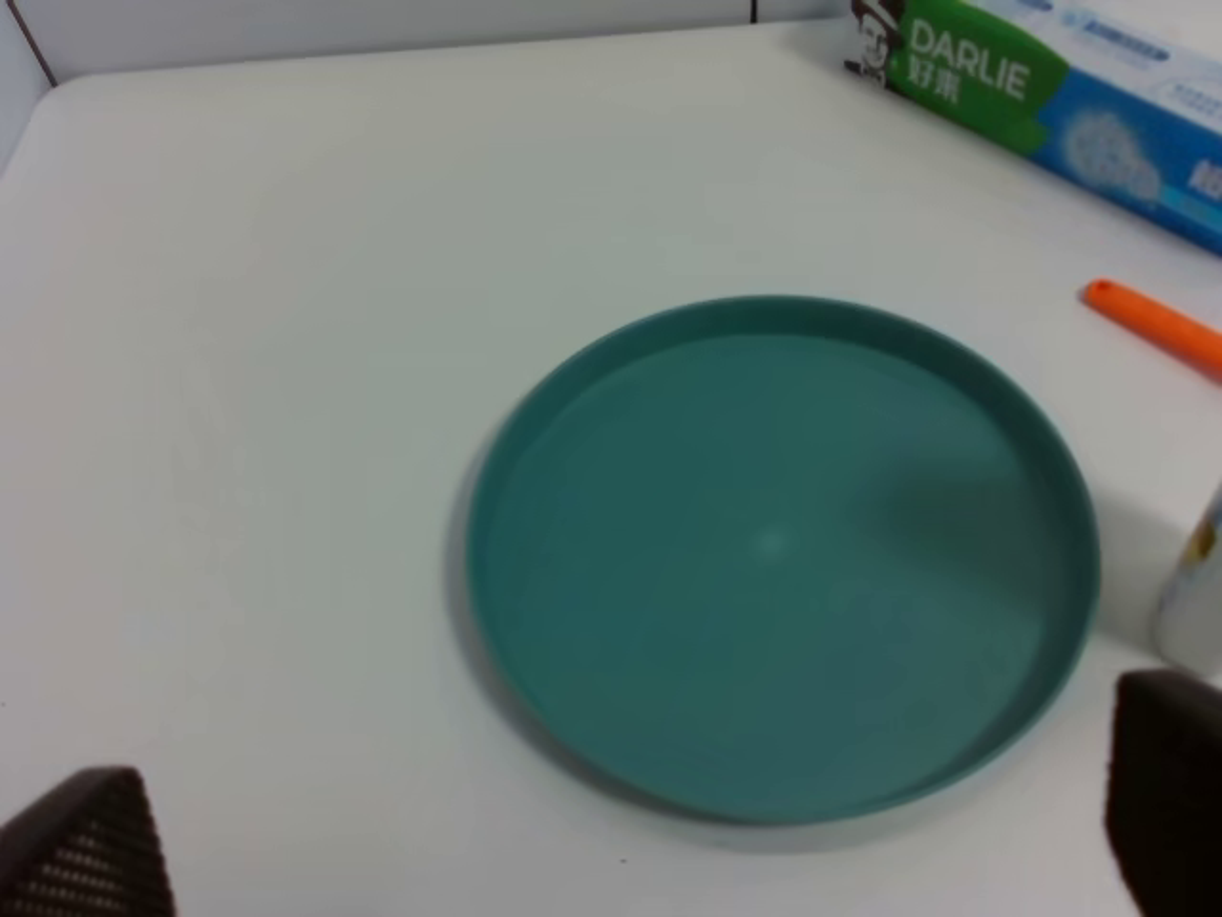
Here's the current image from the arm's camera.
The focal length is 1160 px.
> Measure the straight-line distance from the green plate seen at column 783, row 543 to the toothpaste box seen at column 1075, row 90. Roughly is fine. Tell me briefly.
My estimate is 27 cm.
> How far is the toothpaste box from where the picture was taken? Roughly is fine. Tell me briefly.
Around 53 cm.
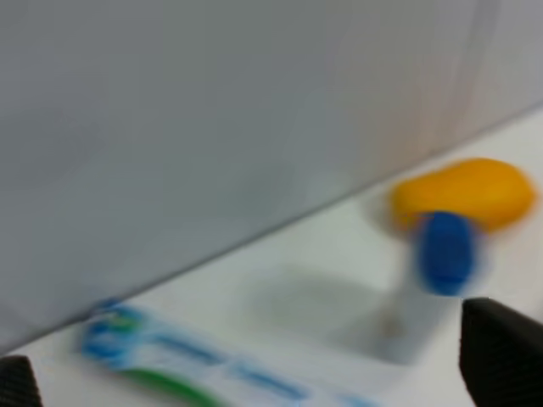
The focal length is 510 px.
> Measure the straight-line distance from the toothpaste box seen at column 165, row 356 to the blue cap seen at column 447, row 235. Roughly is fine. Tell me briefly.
My estimate is 21 cm.
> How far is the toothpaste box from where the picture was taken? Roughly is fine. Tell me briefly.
Around 38 cm.
